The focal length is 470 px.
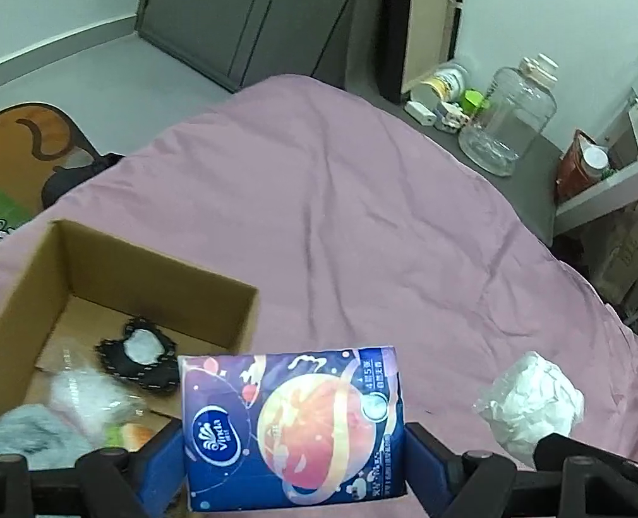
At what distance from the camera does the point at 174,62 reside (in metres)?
1.417

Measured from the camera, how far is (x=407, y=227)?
0.533 m

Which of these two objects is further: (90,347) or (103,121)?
(103,121)

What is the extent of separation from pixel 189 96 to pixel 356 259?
1.076 metres

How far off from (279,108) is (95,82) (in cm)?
95.5

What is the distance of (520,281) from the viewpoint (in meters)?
0.556

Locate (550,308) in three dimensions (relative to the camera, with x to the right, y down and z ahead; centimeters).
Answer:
(29.7, 5.6, 54.9)

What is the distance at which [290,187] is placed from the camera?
0.504 m

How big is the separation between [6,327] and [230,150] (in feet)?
1.062

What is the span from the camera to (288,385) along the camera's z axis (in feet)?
0.448

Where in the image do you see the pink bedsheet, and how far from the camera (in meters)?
(334,226), 0.491 meters

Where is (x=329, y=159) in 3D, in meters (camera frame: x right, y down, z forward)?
(0.013, -0.118, 0.547)

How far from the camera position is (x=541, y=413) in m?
0.175

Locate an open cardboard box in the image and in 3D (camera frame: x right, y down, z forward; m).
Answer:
(214,286), at (-0.068, 0.018, 0.303)

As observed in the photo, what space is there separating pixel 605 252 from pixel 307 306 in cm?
79.3

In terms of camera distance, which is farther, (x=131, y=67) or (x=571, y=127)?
(x=131, y=67)

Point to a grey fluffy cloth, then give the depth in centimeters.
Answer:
(24, 441), 22.1 centimeters

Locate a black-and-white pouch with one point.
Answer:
(141, 356)

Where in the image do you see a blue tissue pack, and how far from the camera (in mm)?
(293, 428), 132 mm

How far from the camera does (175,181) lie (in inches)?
18.08

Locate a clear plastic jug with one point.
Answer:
[508, 116]

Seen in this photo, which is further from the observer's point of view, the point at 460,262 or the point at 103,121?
the point at 103,121

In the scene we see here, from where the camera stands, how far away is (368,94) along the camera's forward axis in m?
0.786
